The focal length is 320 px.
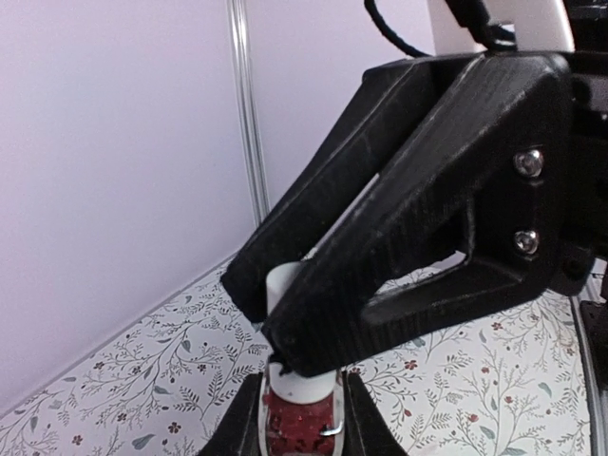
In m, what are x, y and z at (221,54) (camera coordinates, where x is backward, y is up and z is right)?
(-0.663, 0.389, -0.182)

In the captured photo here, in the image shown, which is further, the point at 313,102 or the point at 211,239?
the point at 211,239

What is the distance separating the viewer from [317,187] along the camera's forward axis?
73 millimetres

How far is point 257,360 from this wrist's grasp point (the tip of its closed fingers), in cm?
36.9

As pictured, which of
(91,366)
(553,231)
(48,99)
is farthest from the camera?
(91,366)

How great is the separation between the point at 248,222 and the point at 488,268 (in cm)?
77.0

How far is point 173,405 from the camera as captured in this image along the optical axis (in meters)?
0.355

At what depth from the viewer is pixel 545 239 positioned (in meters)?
0.065

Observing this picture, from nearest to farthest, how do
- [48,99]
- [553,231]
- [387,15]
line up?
1. [553,231]
2. [48,99]
3. [387,15]

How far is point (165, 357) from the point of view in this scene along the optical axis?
44.0cm

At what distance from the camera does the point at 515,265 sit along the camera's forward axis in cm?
7.2

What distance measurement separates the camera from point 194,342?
1.548 feet

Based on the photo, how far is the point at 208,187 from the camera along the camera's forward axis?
0.691 metres

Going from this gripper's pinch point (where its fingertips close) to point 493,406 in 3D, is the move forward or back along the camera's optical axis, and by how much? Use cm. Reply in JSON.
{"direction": "forward", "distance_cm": 20.5}

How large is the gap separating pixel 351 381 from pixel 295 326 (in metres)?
0.034

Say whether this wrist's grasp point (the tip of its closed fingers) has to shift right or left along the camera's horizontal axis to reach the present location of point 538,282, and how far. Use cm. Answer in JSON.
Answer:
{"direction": "right", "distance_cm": 6.4}

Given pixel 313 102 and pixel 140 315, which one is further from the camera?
pixel 313 102

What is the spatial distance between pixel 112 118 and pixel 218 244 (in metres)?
0.377

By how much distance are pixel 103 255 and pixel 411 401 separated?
524mm

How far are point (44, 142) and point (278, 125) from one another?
507 millimetres

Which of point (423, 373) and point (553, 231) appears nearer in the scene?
point (553, 231)

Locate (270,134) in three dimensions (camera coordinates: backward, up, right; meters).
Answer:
(-0.759, 0.215, -0.074)

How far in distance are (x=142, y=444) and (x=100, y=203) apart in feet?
1.241

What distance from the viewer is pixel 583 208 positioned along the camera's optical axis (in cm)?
6.5

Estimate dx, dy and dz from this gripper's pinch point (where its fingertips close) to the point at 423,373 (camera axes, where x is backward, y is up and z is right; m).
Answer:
(-0.278, -0.144, 0.159)

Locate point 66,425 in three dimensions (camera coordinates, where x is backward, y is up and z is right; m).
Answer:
(-0.302, -0.275, -0.319)

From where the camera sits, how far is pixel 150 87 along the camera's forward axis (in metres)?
0.525
